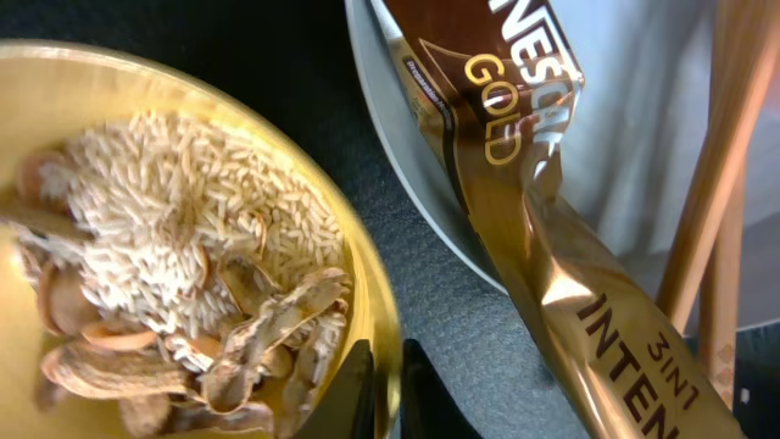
The fingertips would come level with the pale plate seen at column 634, row 122 after a forward move of 4 cm.
With respect to the fingers, the chopsticks seen at column 719, row 183 are located on the right.
Laterally, the foil wrapper seen at column 524, row 183 lies away from the gripper tips by 3 cm to the right.
Relative to the end effector, the pale plate seen at column 634, row 122 falls on the right.
